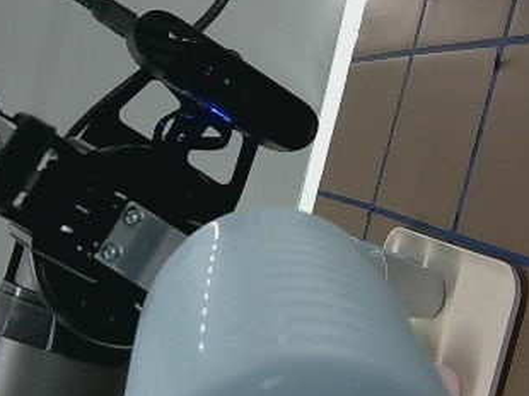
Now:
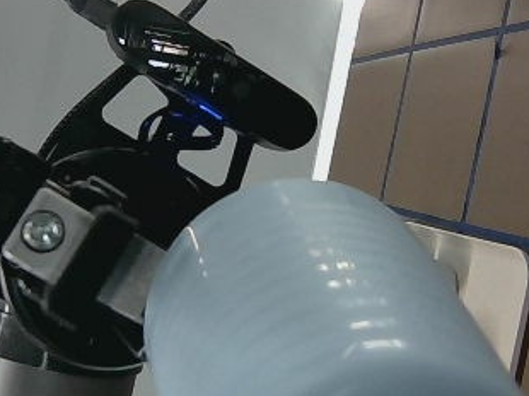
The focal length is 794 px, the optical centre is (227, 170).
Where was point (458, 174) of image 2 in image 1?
[451, 183]
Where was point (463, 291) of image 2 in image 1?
[450, 300]
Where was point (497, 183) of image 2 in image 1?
[489, 195]
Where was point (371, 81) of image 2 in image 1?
[370, 80]
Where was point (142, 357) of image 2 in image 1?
moved
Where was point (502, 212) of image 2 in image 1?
[493, 225]
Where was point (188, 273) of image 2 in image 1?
moved
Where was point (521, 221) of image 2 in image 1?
[511, 235]
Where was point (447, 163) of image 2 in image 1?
[442, 170]
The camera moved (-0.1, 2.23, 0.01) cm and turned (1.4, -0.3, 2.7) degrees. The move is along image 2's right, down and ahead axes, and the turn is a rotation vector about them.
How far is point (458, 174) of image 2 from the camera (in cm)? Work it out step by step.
Match in image 1: (451, 183)
Lens distortion: small
With the camera's turn undone = (451, 183) rotated by (-1.4, 0.3, -2.7) degrees = (456, 192)
Parallax in y = 192 - 174 = 18 px
Pixels from centre = 192 - 170 = 22 px
Depth = (focal length × move down - pixels from centre × move ahead) / parallax = (794 × 2.23 - 22 × 0.01) / 18 = (1770.62 - 0.22) / 18 = 1770.4 / 18 = 98.4 cm
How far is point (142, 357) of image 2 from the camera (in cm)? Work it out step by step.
Match in image 1: it moved, so can't triangulate
Depth by eye ≈ 21.7 cm
